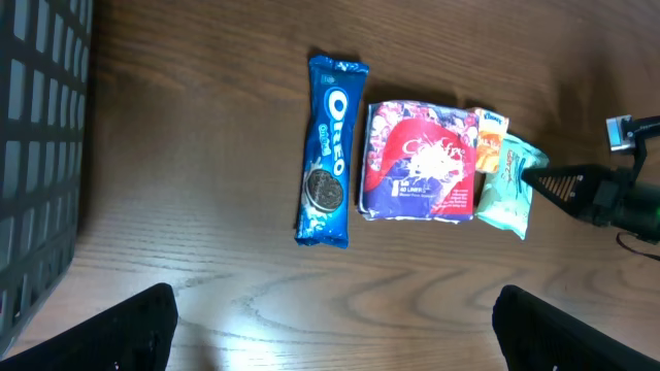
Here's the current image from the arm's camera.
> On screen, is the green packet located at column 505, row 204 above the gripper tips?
Yes
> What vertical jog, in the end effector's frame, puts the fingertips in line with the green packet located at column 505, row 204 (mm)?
Down: 132 mm
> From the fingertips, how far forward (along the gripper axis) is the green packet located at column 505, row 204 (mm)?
293 mm
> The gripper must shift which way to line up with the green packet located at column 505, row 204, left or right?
Right
